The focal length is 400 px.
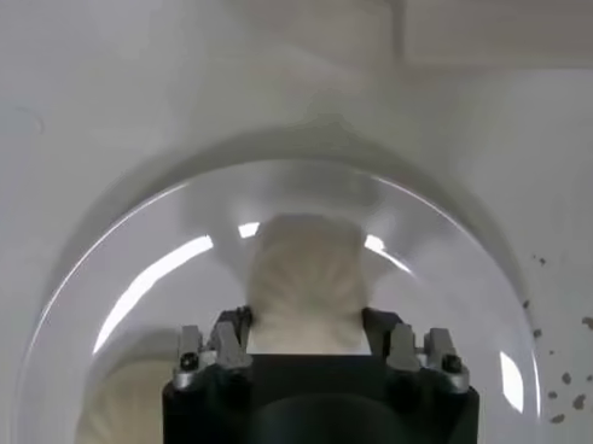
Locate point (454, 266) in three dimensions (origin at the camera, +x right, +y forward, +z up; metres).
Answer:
(0.097, 0.245, -0.027)

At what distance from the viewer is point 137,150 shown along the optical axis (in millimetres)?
237

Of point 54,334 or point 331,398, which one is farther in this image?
point 54,334

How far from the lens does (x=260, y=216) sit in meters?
0.232

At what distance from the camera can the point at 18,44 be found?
22.8 centimetres

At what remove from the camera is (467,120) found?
0.253 metres

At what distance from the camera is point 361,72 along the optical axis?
9.66 inches

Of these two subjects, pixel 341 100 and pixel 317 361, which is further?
pixel 341 100

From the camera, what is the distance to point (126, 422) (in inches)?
8.78

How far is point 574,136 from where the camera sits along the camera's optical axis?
0.852ft

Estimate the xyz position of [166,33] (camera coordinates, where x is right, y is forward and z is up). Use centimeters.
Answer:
(-7.8, 23.4, 11.3)

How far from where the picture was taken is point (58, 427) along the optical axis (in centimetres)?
22.6

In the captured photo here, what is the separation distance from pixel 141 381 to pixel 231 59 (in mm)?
197

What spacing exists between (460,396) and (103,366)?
0.646ft

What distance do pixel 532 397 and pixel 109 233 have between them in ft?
0.913

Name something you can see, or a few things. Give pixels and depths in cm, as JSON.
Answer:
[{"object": "plate", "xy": [139, 280], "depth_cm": 22.8}]

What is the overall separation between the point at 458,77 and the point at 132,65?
0.660 ft
